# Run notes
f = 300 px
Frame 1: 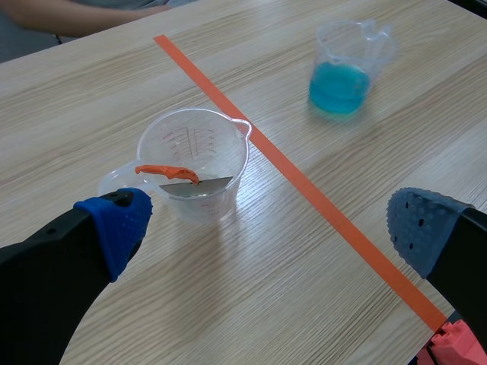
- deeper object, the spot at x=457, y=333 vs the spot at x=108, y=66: The spot at x=108, y=66.
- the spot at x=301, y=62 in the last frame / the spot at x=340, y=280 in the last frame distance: 0.334 metres.
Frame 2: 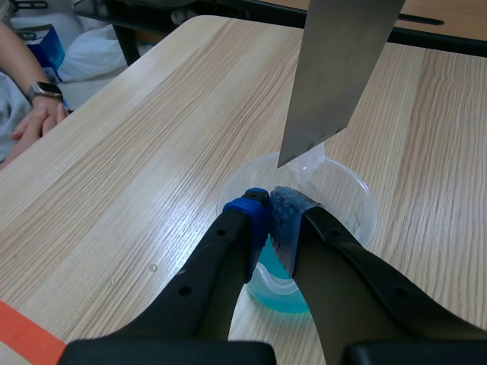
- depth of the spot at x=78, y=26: 2.006 metres.
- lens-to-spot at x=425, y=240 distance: 0.254 metres.
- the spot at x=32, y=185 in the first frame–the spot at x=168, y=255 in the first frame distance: 0.177 metres.
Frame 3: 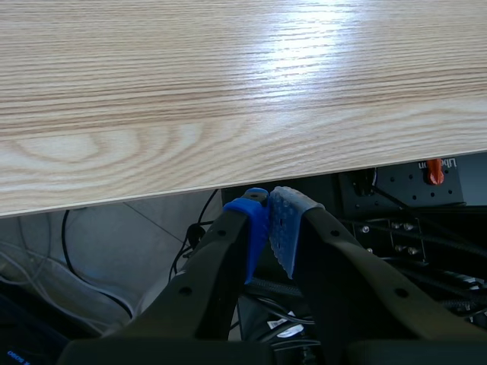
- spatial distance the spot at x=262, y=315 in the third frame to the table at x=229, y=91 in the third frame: 0.305 metres.
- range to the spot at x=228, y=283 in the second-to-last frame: 0.083 metres.
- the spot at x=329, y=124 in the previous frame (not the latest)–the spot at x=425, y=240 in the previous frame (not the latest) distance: 0.181 metres.
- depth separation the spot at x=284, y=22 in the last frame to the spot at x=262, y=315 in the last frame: 0.207 metres.
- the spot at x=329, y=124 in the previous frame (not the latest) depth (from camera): 0.137 metres.
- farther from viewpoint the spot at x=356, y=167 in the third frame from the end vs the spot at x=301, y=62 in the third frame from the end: The spot at x=301, y=62 in the third frame from the end.
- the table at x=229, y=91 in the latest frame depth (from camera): 0.162 metres.
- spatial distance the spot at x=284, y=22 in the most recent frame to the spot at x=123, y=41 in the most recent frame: 0.090 metres.
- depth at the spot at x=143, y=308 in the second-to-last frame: 0.232 metres.
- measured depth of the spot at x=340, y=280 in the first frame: 0.287 metres.
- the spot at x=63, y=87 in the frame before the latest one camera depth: 1.857 metres.
